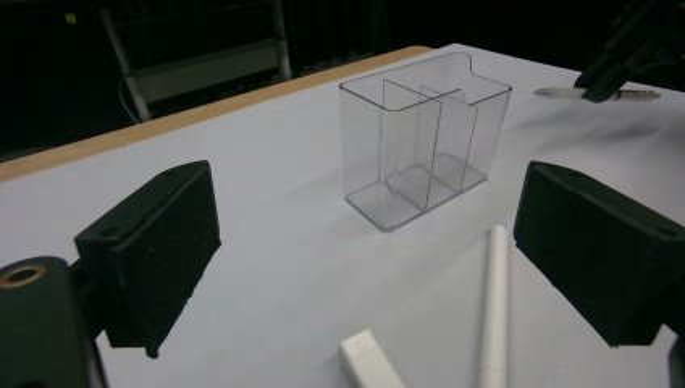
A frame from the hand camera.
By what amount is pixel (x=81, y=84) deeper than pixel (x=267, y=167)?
117.6 cm, approximately.

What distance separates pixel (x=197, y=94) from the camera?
About 201.6 cm from the camera.

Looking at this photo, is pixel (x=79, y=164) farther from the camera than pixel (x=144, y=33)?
Nope

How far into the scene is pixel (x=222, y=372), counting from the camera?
19.3 cm, roughly.

